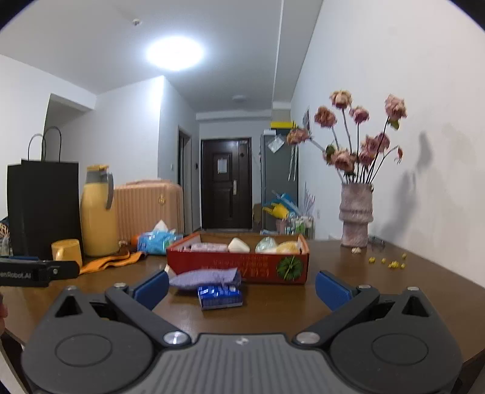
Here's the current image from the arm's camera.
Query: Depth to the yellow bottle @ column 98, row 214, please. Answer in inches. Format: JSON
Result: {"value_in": 25.2}
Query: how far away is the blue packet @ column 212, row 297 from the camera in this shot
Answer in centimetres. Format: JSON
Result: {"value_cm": 37.4}
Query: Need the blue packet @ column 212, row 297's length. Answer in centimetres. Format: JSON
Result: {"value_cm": 7.6}
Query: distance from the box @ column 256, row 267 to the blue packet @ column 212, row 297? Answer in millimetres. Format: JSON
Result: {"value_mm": 136}
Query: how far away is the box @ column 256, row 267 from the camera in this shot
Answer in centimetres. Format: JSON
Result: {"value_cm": 47.8}
